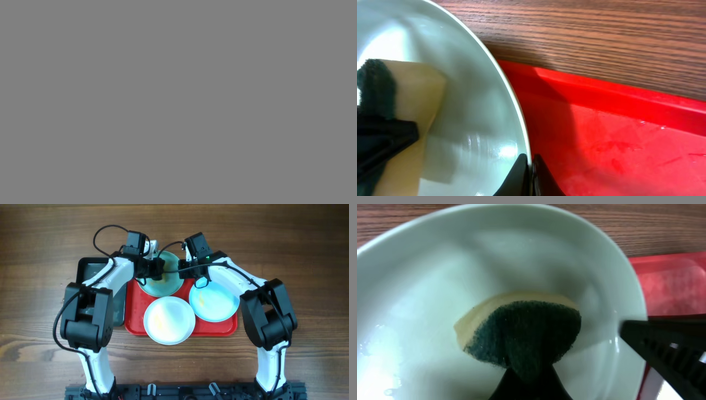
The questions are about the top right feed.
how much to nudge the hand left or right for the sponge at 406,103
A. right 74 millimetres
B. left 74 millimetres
B
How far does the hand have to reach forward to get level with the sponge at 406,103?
22 millimetres
